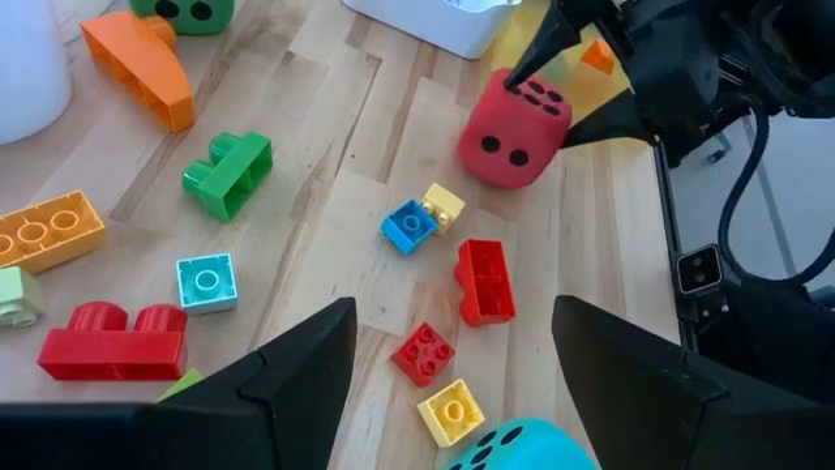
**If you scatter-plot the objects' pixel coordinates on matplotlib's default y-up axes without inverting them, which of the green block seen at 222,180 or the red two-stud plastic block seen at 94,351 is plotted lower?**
The green block

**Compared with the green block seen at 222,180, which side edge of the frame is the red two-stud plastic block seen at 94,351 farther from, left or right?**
Right

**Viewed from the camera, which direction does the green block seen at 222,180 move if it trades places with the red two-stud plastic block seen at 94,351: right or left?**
Left

